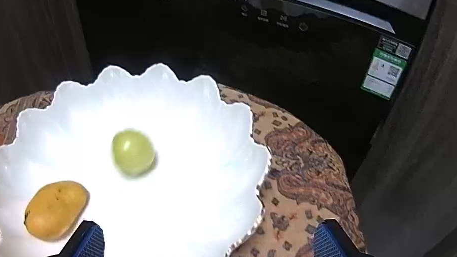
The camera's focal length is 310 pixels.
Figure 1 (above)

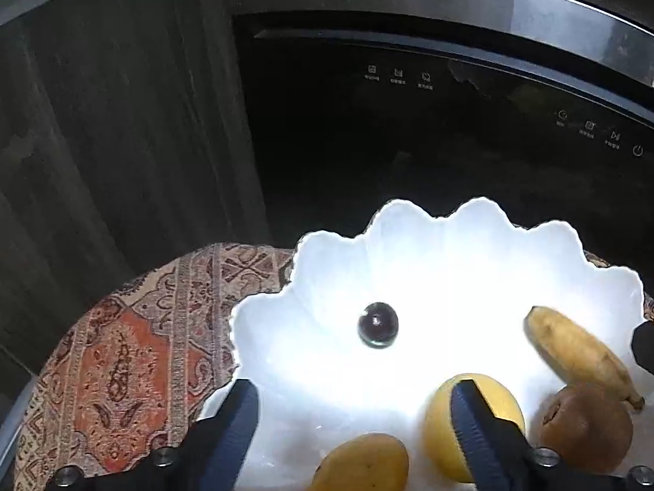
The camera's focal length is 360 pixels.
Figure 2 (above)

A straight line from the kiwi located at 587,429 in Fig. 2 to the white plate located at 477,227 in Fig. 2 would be 15 cm long.
